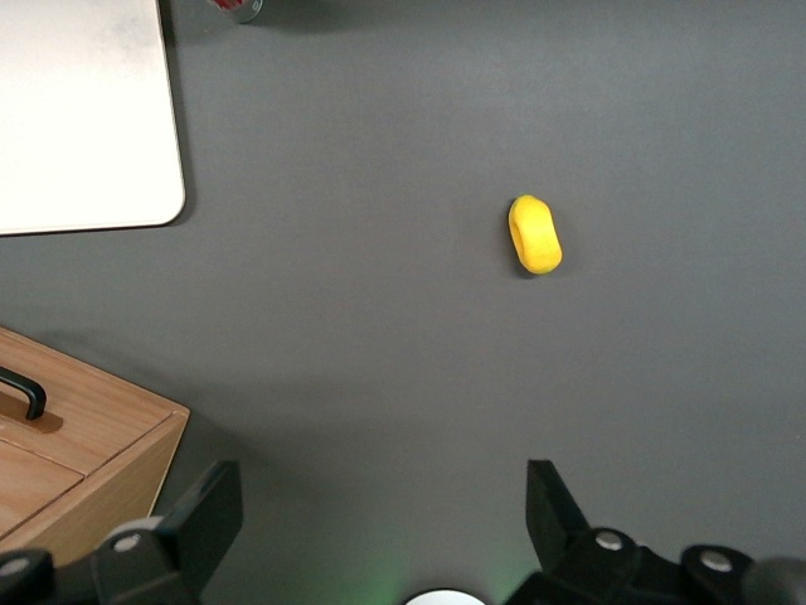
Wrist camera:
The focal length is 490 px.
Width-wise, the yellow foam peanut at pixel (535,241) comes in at four centimetres.
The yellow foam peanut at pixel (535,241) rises six centimetres from the work surface.
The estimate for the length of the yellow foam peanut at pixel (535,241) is nine centimetres.
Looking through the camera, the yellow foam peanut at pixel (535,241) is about forty-nine centimetres away.
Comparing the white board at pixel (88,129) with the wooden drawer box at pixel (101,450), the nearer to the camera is the wooden drawer box.
